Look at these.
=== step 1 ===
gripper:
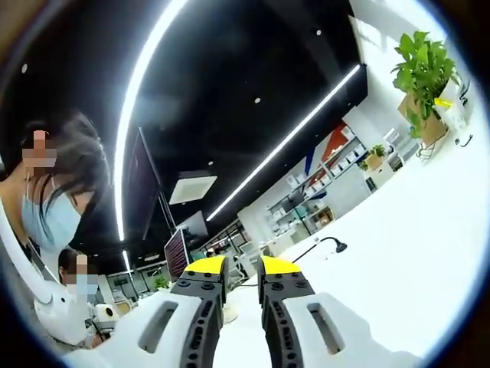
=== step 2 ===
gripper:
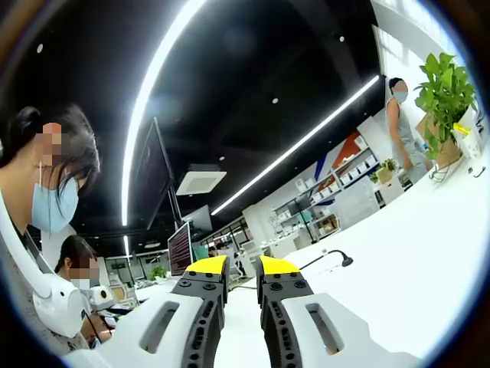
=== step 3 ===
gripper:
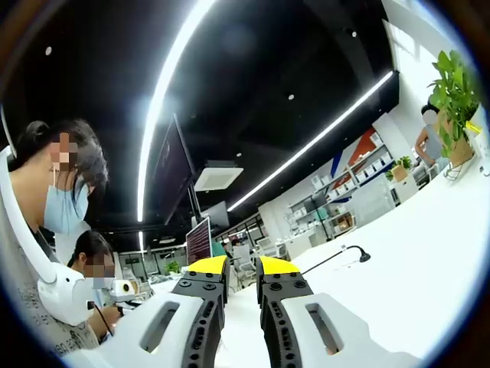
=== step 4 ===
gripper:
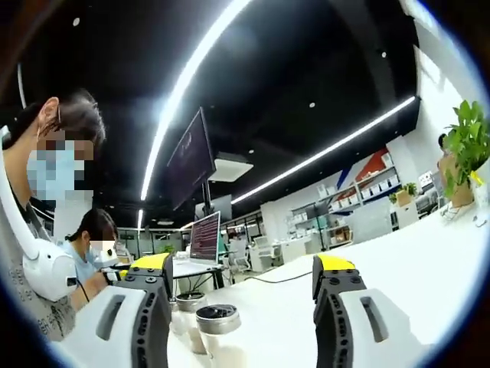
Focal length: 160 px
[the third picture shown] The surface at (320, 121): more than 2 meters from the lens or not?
yes
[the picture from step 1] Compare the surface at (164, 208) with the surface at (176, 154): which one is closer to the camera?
surface at (164, 208)
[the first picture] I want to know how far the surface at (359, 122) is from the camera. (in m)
3.72
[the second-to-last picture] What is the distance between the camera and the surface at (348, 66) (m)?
1.82
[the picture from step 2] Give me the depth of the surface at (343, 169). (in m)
4.35
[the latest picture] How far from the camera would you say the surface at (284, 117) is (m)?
2.46
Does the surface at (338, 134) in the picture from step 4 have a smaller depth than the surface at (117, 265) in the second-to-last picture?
yes
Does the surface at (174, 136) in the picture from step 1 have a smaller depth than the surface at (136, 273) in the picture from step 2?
yes
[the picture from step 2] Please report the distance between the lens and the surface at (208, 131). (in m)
2.44
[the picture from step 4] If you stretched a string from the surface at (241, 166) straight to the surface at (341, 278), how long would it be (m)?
3.40
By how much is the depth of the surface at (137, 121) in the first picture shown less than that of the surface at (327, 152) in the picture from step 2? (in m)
3.13
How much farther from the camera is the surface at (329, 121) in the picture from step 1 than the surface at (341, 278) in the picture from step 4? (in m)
4.06
